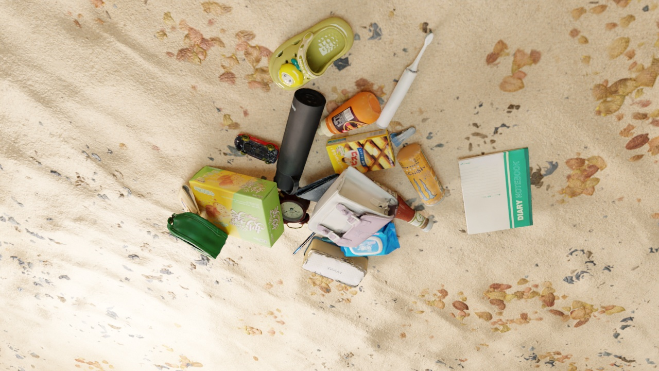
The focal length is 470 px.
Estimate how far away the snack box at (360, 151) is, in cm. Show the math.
Edge pixels: (330, 159), (392, 147)
Physical span parallel to the image plane ≈ 14.2 cm
Apparent span = √((392 - 330)² + (159 - 147)²) = 63 px
Depth = focal length · physical span / apparent span = 470 · 14.2 / 63 = 105.9 cm
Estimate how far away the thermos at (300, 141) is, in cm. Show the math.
Edge pixels: (313, 89), (282, 191)
Physical span parallel to the image plane ≈ 23.3 cm
Apparent span = √((313 - 282)² + (191 - 89)²) = 107 px
Depth = focal length · physical span / apparent span = 470 · 23.3 / 107 = 102.3 cm
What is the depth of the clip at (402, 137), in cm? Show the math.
Edge pixels: (390, 139), (415, 131)
Physical span parallel to the image plane ≈ 5.7 cm
Apparent span = √((415 - 390)² + (139 - 131)²) = 26 px
Depth = focal length · physical span / apparent span = 470 · 5.7 / 26 = 103.0 cm
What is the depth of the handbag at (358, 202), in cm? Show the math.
Edge pixels: (375, 183), (333, 242)
Physical span parallel to the image plane ≈ 16.3 cm
Apparent span = √((375 - 333)² + (242 - 183)²) = 72 px
Depth = focal length · physical span / apparent span = 470 · 16.3 / 72 = 106.4 cm
